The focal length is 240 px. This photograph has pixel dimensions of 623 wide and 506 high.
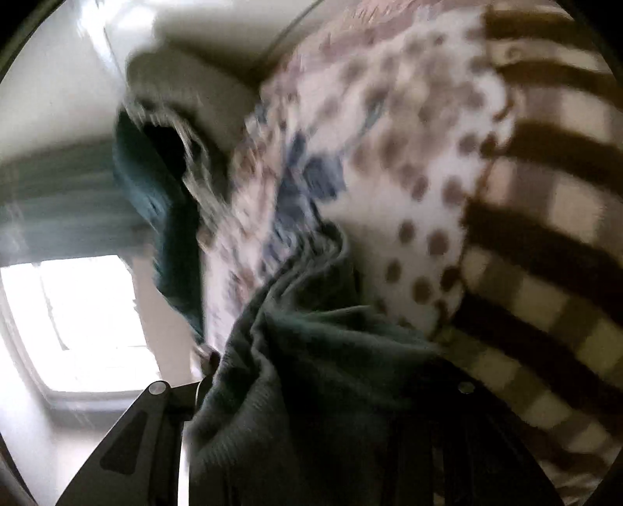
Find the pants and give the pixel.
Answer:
(312, 389)

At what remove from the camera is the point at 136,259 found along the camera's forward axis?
137.7cm

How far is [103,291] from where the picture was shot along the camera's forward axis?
4.626 feet

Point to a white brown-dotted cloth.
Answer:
[409,164]

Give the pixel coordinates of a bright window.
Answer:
(90, 323)

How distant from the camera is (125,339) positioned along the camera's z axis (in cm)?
164.6

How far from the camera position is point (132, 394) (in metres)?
1.682

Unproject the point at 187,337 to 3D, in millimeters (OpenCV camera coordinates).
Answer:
(-1067, 641, 1845)

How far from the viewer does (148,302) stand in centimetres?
153.7

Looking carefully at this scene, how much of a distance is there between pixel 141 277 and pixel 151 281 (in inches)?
3.60

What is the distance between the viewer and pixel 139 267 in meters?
1.410

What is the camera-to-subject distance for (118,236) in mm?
1201

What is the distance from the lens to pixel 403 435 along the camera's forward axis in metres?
0.053

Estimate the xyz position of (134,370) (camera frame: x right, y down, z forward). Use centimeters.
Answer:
(-179.1, 109.3, 179.4)

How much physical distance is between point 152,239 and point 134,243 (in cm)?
13.7
